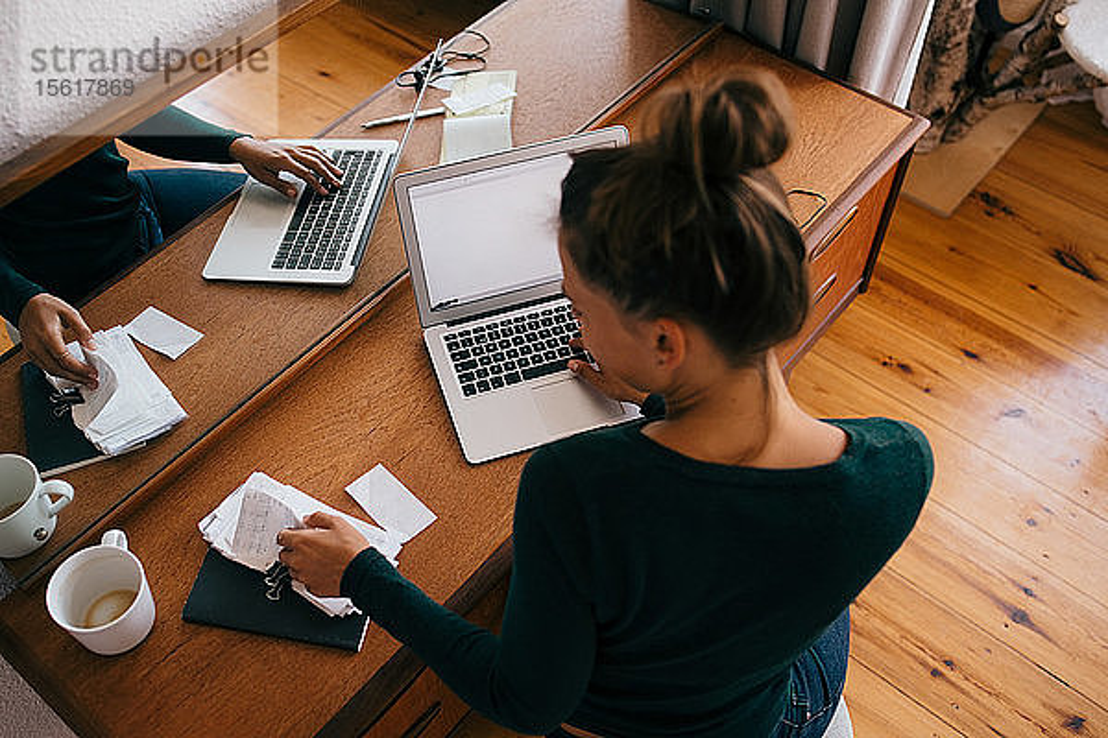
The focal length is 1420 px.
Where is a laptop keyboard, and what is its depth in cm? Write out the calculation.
Position in the image: (514, 349)
Endpoints: (455, 366), (580, 331)
Apparent size = √((580 − 455)² + (366 − 331)²) = 130 px
Actual size ≈ 16.2 cm
Depth = focal length × actual size / apparent size = 1420 × 16.2 / 130 = 177.0 cm
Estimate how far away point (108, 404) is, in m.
1.63
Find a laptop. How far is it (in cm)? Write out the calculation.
Position in the image: (501, 294)
Endpoints: (482, 157), (519, 449)
Apparent size = √((519 − 482)² + (449 − 157)²) = 294 px
Actual size ≈ 35.8 cm
Depth = focal length × actual size / apparent size = 1420 × 35.8 / 294 = 172.9 cm
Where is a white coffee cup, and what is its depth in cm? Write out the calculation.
Position in the image: (102, 596)
Endpoints: (91, 547), (115, 654)
Apparent size = √((115 − 91)² + (654 − 547)²) = 110 px
Actual size ≈ 11.6 cm
Depth = focal length × actual size / apparent size = 1420 × 11.6 / 110 = 149.7 cm
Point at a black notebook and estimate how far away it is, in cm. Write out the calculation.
Position in the image: (263, 613)
Endpoints: (192, 583), (362, 639)
Apparent size = √((362 − 192)² + (639 − 583)²) = 179 px
Actual size ≈ 19.4 cm
Depth = focal length × actual size / apparent size = 1420 × 19.4 / 179 = 153.9 cm
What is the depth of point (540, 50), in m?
2.12
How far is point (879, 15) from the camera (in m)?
2.12
